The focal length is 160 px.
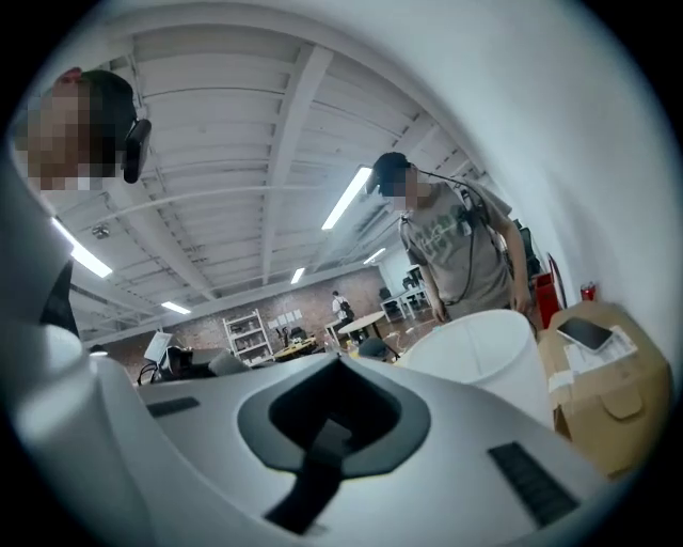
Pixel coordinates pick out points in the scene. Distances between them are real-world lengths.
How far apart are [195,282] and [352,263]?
462.5cm

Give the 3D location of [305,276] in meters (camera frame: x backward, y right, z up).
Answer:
(-5.163, -1.161, -0.118)

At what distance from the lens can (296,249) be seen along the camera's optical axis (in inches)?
166.99

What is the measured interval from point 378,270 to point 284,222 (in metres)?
4.028

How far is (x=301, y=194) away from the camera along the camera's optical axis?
2408 millimetres

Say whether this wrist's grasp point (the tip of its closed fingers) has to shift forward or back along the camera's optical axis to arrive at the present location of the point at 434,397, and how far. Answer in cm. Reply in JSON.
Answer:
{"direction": "back", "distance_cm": 5.2}

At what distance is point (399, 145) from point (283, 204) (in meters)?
2.042

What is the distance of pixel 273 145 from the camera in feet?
4.503

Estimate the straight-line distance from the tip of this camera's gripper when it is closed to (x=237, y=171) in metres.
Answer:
2.276

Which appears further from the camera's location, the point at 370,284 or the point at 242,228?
the point at 370,284

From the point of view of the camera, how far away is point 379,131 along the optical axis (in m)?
1.731

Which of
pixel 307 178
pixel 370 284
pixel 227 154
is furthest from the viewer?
pixel 370 284

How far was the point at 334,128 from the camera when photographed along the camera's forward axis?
1.509 m

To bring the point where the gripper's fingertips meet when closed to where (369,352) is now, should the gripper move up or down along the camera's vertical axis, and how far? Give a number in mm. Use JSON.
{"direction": "down", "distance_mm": 711}

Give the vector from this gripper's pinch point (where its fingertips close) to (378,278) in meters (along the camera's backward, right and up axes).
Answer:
(-5.775, 1.382, -0.162)

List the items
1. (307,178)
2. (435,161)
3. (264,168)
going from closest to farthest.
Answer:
(264,168), (307,178), (435,161)

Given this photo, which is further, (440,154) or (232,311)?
(232,311)

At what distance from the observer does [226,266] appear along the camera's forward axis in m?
3.390

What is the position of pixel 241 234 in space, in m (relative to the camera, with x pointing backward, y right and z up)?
(-2.677, -1.855, 0.709)

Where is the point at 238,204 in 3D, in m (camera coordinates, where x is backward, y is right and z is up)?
(-2.030, -1.513, 1.001)

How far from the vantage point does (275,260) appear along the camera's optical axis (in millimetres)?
4315

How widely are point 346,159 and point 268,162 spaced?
109.6cm

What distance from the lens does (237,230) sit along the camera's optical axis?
8.245 feet

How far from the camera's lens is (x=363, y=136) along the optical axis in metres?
1.736

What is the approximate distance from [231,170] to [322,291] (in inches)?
164.77

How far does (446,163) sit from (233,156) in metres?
4.045
